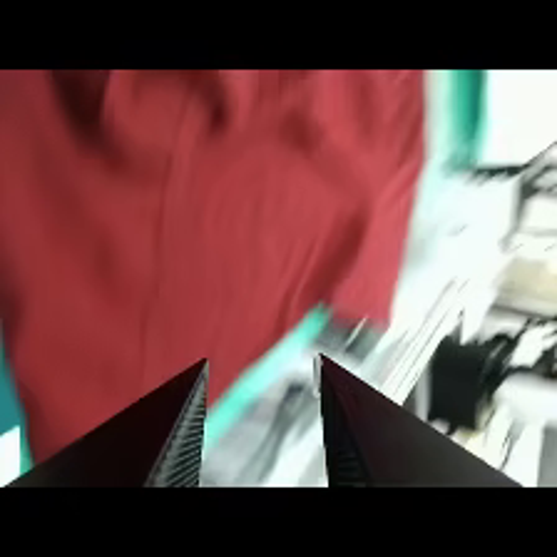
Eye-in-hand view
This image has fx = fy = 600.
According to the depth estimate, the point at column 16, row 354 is 30 cm from the camera.
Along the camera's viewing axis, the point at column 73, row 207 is 30 cm out.
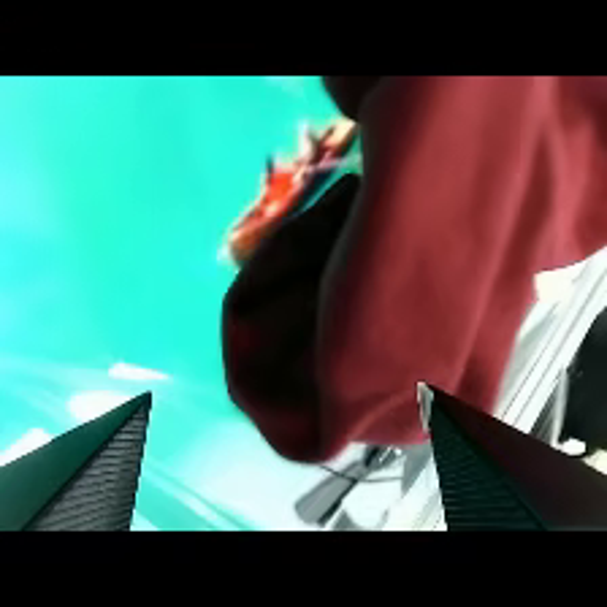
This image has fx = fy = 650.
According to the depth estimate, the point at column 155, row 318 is 23 cm from the camera.
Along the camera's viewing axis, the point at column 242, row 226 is 25 cm out.
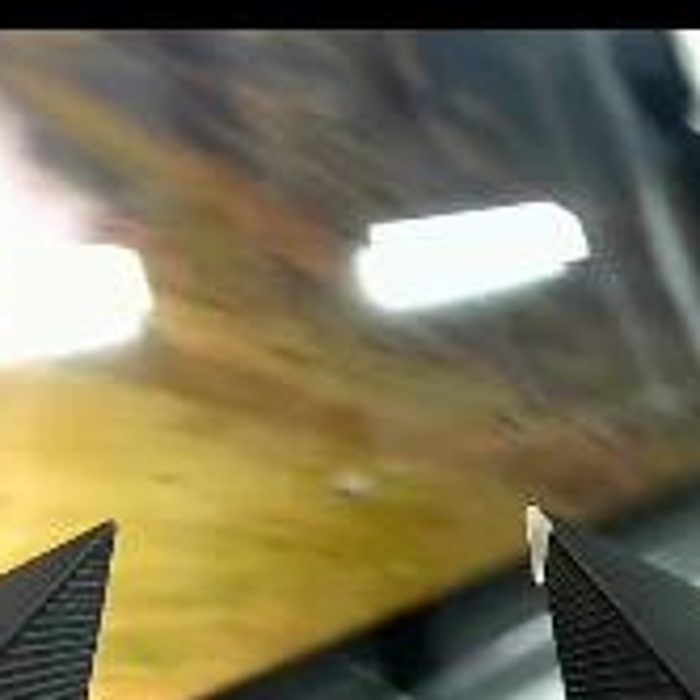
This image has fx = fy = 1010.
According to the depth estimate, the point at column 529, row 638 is 61 cm from the camera.
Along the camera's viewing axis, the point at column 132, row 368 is 48 cm out.
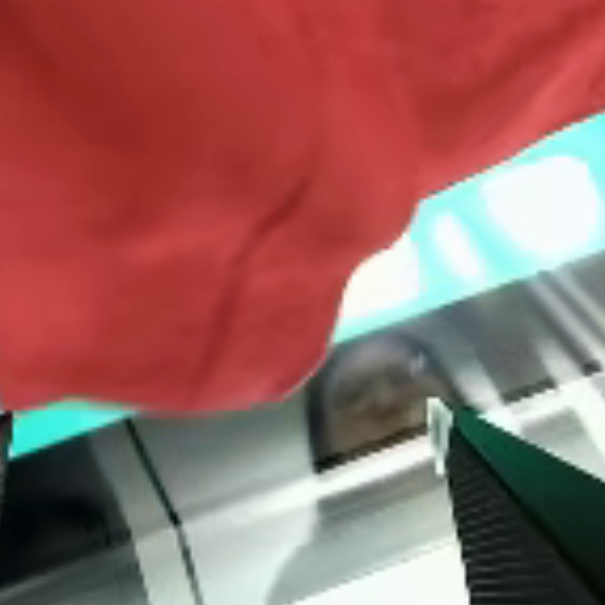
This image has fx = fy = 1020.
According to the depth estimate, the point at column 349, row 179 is 23 cm from the camera.
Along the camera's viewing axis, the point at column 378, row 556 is 33 cm out.
